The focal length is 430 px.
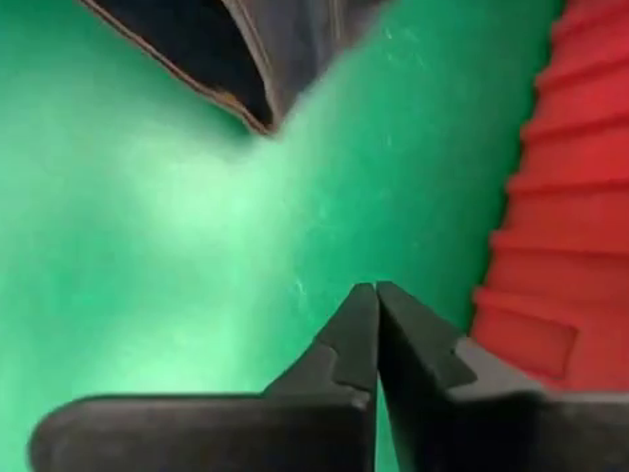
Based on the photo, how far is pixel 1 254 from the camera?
5.82 inches

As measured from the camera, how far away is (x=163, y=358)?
0.172 metres

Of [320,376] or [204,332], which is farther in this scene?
[204,332]

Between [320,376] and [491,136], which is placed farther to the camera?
[491,136]

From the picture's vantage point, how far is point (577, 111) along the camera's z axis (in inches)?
8.32

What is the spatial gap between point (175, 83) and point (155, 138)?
0.023 metres

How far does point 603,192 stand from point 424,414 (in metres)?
0.166

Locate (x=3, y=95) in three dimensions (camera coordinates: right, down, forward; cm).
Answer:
(-10.4, -4.7, 14.6)

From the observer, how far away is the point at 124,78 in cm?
16.2

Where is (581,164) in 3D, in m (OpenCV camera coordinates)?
(0.126, -0.034, 0.198)

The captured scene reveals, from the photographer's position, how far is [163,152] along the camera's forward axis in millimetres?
169

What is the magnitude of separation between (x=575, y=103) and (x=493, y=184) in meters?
0.058

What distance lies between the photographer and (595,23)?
221mm

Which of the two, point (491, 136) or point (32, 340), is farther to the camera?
point (491, 136)

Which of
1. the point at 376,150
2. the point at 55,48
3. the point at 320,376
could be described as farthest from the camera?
the point at 376,150

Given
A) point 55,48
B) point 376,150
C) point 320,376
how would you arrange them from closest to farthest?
point 320,376
point 55,48
point 376,150

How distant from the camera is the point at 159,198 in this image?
0.169 meters

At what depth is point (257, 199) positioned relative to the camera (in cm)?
18.6

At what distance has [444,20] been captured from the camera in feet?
0.747

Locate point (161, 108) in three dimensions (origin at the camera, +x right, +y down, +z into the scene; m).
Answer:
(-0.059, -0.049, 0.168)

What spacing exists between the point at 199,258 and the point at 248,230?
0.023m

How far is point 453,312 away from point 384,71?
13.4 centimetres

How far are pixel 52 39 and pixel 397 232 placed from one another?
16.3 centimetres
